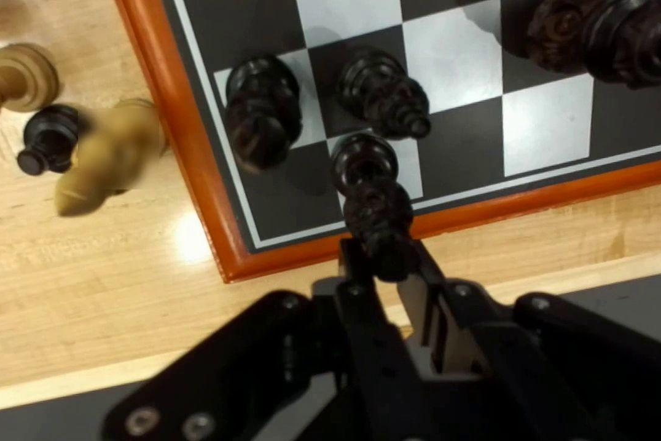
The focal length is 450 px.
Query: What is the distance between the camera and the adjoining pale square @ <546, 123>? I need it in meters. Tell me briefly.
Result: Looking through the camera, the adjoining pale square @ <546, 123> is about 0.204 m away.
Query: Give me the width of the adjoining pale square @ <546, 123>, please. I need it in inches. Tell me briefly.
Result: The adjoining pale square @ <546, 123> is approximately 1.6 in in width.
